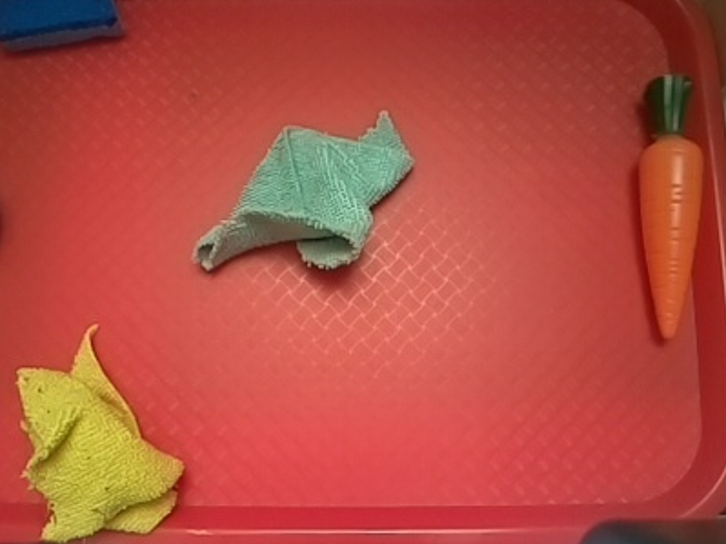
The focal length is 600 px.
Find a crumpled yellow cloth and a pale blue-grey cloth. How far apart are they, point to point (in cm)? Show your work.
Crumpled yellow cloth: pixel (90, 444), depth ~ 24.5 cm
Pale blue-grey cloth: pixel (306, 202), depth ~ 27.6 cm
Offset in the image plane ~ 13.9 cm
Depth offset = 27.6 - 24.5 = 3.1 cm
Total distance = sqrt(offset in the image plane**2 + depth offset**2) = sqrt(13.9**2 + 3.1**2) = 14.2 cm
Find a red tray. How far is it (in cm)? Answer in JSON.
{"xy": [488, 444], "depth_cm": 28.9}
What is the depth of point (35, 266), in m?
0.30
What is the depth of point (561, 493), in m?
0.29
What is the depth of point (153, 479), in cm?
26.0
